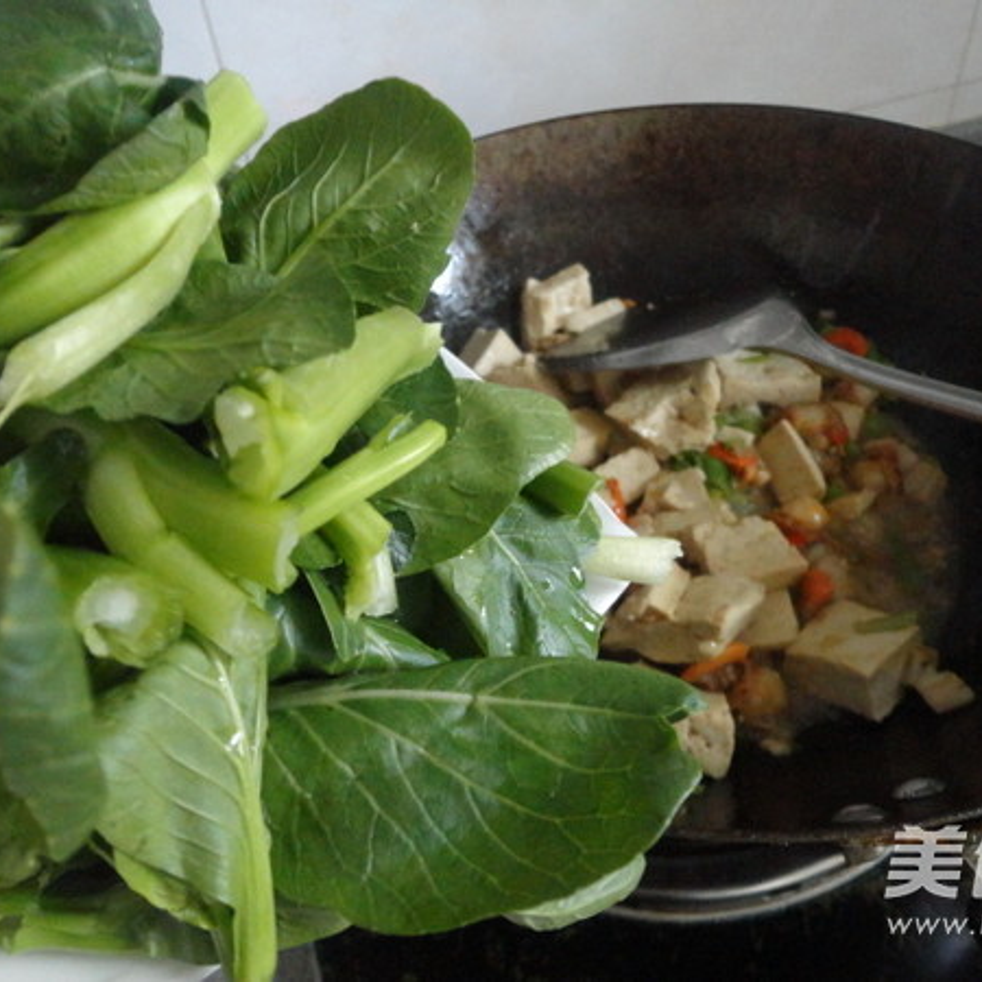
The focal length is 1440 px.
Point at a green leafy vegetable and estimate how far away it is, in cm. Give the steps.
Pixel: (468, 784)
Edge pixels: (271, 819), (677, 749)
Apparent span = √((677 - 271)² + (819 - 749)²) = 412 px
True span ≈ 11.0 cm
Depth = focal length · true span / apparent span = 1440 · 11.0 / 412 = 38.4 cm
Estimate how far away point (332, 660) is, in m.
0.397
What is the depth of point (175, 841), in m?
0.350
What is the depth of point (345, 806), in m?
0.381
